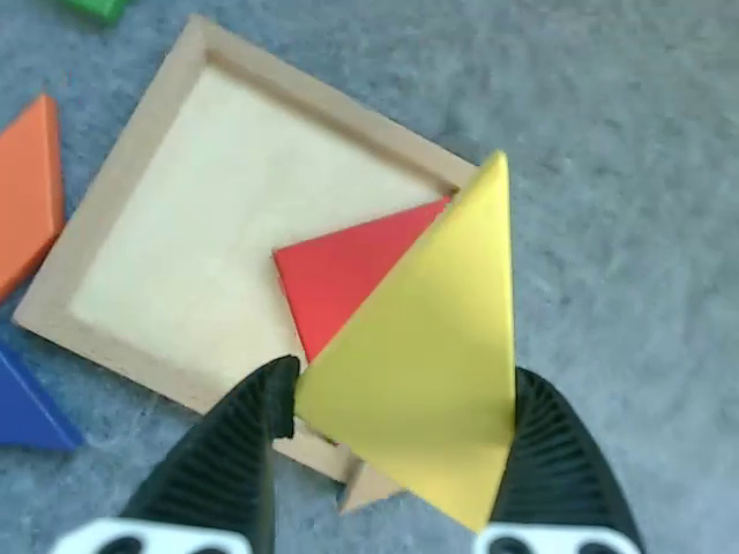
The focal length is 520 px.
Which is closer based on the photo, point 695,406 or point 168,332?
point 168,332

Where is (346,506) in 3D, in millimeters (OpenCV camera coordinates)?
(-13, 78, 179)

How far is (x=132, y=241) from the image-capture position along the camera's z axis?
0.178 m

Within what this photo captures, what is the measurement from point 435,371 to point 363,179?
103 mm

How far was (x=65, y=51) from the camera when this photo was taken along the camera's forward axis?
0.604 ft

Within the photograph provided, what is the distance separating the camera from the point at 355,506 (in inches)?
7.03

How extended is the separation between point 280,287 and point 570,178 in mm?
123

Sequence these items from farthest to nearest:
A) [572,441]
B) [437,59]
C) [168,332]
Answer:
[437,59] > [168,332] > [572,441]

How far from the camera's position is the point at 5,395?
0.163 metres

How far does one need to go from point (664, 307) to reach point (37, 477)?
0.237 metres

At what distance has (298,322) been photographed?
0.178 m

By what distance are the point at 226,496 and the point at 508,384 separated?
5.7 cm

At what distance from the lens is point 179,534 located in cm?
7.4

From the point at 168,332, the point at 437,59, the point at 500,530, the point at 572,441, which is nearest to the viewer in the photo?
the point at 500,530

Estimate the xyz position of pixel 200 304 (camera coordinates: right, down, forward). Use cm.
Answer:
(-6.4, 0.9, 18.1)

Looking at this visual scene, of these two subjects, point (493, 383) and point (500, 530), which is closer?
point (500, 530)

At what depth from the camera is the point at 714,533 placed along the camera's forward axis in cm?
20.6

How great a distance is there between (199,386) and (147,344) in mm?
22

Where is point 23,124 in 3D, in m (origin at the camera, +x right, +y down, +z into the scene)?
(-0.119, -0.051, 0.172)

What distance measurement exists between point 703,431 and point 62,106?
0.270 m

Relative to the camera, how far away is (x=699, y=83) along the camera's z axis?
22.4cm

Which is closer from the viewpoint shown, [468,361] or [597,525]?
[597,525]

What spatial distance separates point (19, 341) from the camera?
6.86 inches
